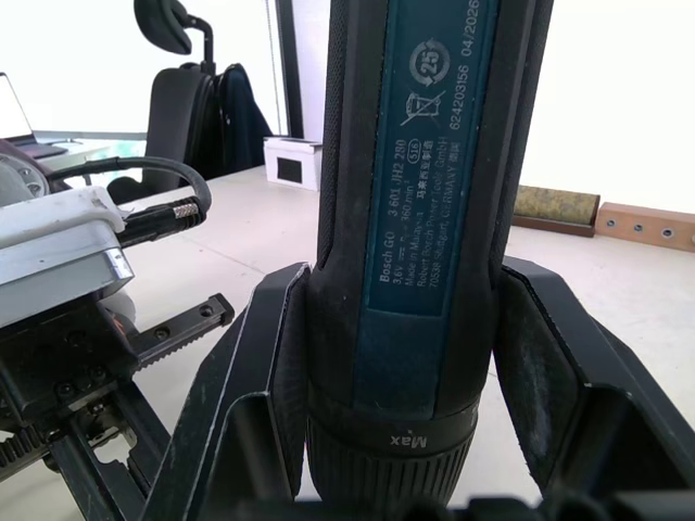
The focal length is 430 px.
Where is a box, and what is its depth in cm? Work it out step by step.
Pixel: (293, 160)
Endpoints: (290, 184), (294, 138)
Apparent size = √((294 - 290)² + (184 - 138)²) = 46 px
Real size ≈ 7.9 cm
Depth = focal length · real size / apparent size = 430 · 7.9 / 46 = 73.8 cm
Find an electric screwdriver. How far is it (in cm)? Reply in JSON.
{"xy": [432, 78], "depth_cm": 6.3}
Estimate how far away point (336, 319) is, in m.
0.078
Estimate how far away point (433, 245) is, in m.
0.070
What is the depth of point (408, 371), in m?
0.077
